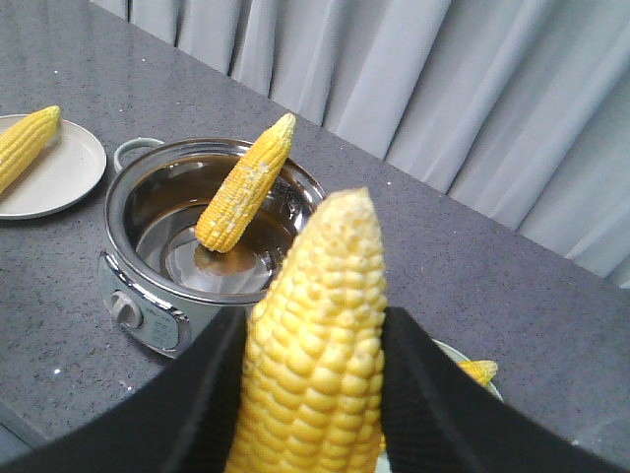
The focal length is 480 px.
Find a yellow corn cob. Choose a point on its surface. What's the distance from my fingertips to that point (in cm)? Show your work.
Where the fingertips would meet: pixel (313, 340), depth ≈ 12.0 cm
Yellow corn cob: pixel (230, 211), depth ≈ 54.0 cm
Ahead = object depth − fingertip depth = 54.0 − 12.0 = 42.0 cm
Right of the fingertips ≈ -9.2 cm
Down from the fingertips ≈ -4.0 cm
Straight-line distance = √(ahead² + right² + down²) = √(42.0² + (-9.2)² + (-4.0)²) = 43.2 cm
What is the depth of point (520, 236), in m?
0.801
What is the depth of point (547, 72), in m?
0.664
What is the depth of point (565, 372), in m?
0.629
